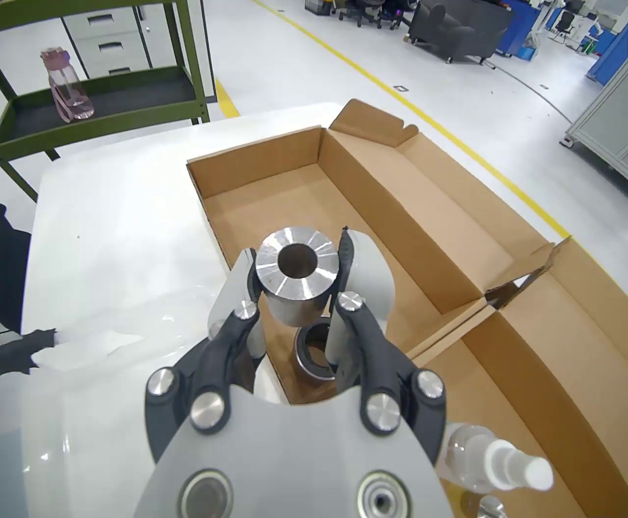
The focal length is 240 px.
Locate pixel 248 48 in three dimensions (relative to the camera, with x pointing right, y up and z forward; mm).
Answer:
(-564, 2044, 2318)

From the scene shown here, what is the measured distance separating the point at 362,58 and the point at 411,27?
1.175 meters

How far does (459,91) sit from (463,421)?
9.488ft

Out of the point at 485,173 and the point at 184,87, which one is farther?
the point at 485,173

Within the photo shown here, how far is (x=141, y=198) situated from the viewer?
1.170 ft

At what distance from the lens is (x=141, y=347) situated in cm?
24.6

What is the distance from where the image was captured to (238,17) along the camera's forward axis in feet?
9.546

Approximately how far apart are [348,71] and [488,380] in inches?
104.29

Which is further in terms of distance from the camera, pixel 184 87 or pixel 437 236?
pixel 184 87

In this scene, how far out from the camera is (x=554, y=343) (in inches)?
8.41

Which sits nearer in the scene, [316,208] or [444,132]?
[316,208]

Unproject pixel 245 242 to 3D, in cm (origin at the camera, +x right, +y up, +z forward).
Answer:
(-8.0, 0.9, 31.6)

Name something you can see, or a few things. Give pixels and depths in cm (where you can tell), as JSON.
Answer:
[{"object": "black ring", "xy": [314, 350]}, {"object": "hollow steel cylinder", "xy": [294, 295], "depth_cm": 10.4}]

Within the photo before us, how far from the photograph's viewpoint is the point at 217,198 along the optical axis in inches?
13.90

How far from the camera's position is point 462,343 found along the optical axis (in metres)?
0.260

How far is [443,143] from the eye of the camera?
1.608 meters

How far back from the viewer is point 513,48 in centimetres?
291.9

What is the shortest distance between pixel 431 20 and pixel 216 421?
13.083ft
